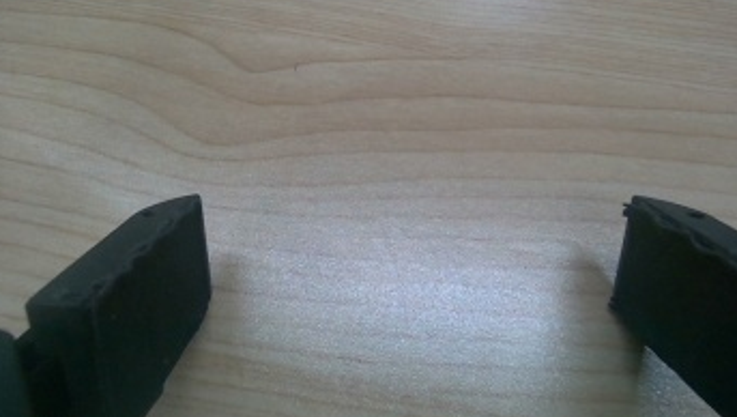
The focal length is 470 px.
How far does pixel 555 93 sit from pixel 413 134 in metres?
0.041

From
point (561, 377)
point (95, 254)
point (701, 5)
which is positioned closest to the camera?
point (95, 254)

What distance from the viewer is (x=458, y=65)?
12.8 centimetres

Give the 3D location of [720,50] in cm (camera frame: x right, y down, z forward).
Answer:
(10.0, -4.5, 13.0)

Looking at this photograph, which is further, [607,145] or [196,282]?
[607,145]

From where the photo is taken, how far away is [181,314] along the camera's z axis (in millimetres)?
76

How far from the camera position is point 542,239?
0.106 meters

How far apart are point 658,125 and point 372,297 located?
0.086m

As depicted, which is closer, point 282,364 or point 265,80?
point 282,364

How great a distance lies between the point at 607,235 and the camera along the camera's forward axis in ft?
0.350

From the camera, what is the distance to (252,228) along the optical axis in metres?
0.108

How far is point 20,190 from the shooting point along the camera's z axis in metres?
0.113

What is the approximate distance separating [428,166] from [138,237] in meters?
0.068

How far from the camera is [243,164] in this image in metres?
0.116

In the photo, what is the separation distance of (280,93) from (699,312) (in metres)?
0.103

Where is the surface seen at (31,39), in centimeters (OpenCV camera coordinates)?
(-9.9, -4.9, 13.4)

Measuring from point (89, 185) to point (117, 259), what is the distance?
0.199 ft

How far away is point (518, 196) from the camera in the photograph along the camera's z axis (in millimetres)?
111

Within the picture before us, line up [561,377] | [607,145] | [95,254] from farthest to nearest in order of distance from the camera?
[607,145] > [561,377] > [95,254]

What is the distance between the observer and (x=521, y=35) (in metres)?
0.133

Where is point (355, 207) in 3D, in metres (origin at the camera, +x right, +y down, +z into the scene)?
(-0.003, 0.000, 0.110)

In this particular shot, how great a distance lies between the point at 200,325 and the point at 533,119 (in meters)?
0.094

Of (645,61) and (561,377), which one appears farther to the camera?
(645,61)
